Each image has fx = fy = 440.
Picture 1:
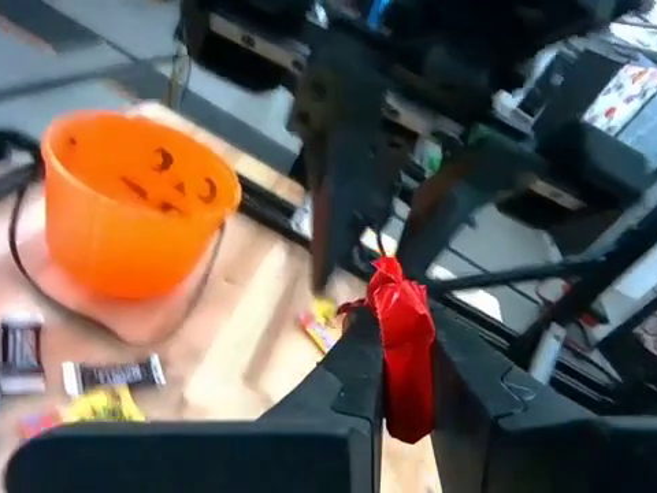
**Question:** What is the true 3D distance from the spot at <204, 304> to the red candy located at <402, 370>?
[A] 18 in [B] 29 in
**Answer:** A

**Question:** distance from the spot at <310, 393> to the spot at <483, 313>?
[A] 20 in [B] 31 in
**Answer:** B

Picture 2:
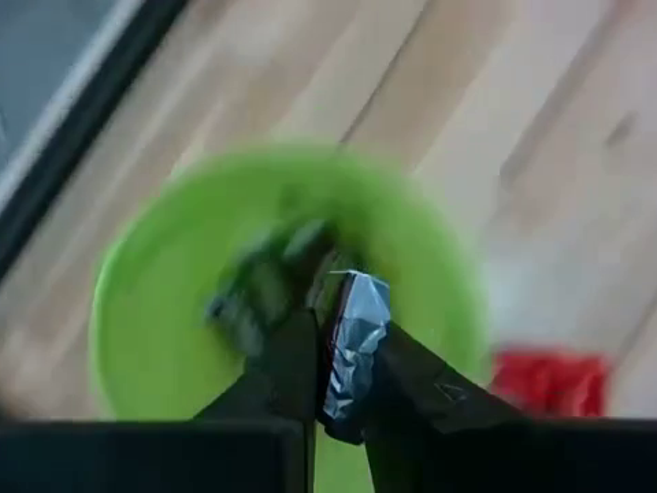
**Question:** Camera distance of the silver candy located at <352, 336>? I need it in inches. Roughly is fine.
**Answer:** 3 in

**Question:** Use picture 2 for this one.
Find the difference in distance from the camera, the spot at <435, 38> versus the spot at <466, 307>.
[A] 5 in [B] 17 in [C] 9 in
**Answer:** A

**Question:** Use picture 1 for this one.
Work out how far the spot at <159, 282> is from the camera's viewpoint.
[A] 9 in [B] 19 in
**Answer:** B

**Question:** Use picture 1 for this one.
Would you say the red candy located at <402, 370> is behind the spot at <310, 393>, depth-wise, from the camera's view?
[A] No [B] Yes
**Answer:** B

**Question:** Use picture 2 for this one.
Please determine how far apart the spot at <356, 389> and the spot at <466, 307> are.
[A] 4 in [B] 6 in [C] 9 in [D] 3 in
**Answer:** A

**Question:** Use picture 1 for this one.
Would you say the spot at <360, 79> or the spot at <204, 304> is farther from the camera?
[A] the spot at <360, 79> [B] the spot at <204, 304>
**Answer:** B

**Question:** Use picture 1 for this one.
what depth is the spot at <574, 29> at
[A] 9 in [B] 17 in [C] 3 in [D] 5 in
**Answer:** D

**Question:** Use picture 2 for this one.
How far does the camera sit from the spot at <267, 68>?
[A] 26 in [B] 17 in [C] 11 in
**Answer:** C

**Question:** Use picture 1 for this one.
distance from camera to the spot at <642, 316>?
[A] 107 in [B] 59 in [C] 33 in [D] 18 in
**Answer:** A

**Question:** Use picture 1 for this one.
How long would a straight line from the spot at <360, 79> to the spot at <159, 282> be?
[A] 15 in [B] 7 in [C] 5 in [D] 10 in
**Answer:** A

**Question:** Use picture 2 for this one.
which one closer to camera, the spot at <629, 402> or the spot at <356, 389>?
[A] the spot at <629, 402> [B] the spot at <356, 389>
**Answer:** B

